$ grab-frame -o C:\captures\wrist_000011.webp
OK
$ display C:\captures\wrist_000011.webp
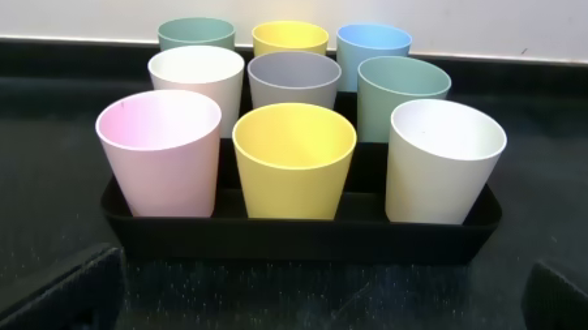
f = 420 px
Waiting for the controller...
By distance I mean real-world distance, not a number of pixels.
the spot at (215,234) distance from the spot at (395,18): 0.320 metres
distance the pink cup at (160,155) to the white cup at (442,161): 0.160 metres
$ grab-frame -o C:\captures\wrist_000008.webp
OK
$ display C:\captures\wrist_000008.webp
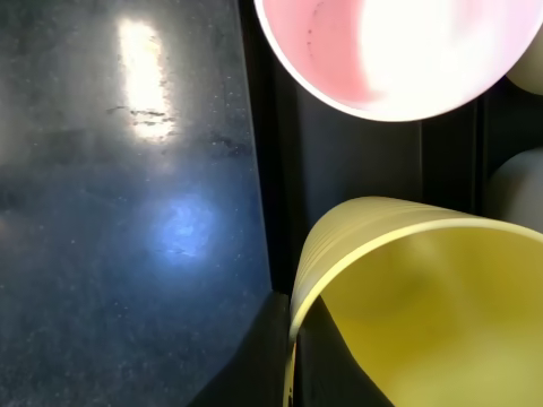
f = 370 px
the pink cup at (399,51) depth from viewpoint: 0.168 metres
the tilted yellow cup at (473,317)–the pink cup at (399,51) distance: 0.118 metres
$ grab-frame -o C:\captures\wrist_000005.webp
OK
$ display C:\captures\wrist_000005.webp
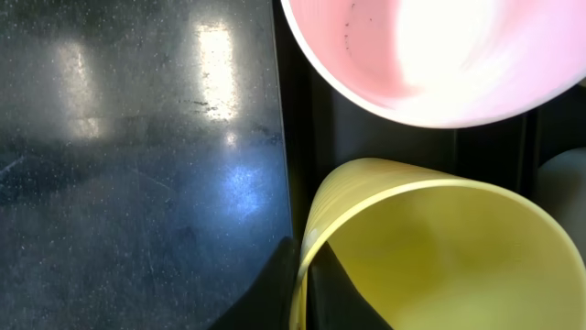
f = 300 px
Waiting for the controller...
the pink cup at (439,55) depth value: 0.136 metres
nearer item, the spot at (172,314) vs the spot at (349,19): The spot at (349,19)
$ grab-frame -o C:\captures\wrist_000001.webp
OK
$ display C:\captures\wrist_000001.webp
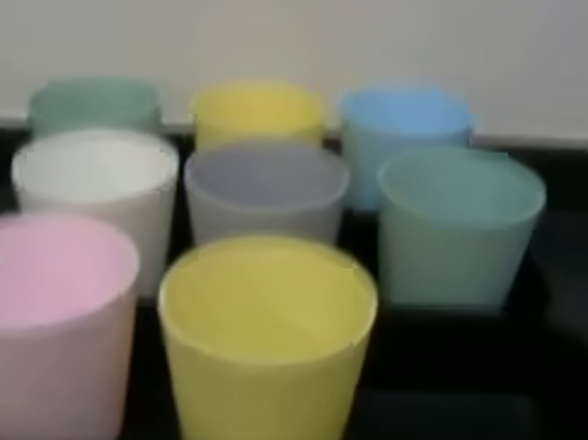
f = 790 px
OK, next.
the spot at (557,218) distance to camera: 0.515 metres
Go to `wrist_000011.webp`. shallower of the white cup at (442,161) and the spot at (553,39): The white cup at (442,161)
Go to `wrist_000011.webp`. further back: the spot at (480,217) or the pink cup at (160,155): The spot at (480,217)
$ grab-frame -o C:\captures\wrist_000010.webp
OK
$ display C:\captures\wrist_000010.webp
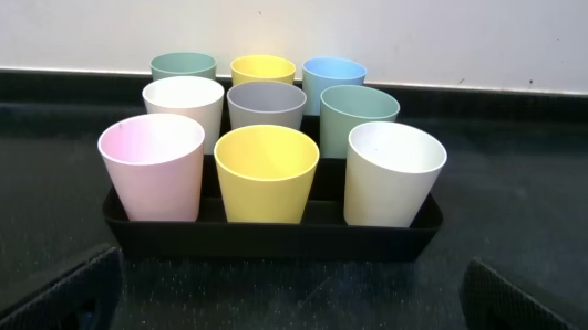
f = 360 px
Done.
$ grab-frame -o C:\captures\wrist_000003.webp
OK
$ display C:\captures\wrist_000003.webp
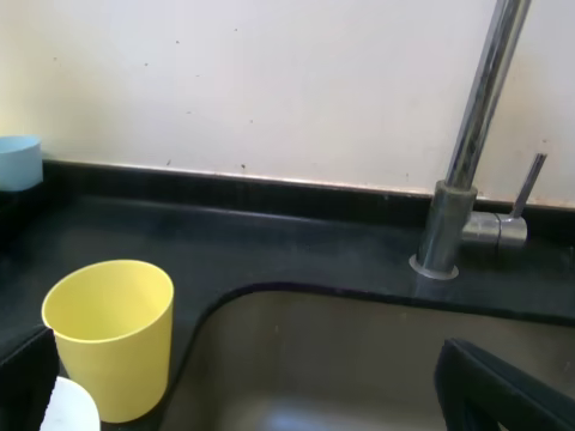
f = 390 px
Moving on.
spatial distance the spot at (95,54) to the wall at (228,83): 0.164 metres
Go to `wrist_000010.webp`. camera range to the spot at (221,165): 0.242 metres
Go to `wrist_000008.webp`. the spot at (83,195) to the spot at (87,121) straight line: 0.040 metres
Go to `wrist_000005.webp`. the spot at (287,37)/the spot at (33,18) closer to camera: The spot at (287,37)
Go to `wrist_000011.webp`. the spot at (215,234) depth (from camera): 0.263 metres
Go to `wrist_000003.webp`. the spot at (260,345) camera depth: 0.383 metres
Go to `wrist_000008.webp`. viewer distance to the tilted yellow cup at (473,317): 0.124 metres
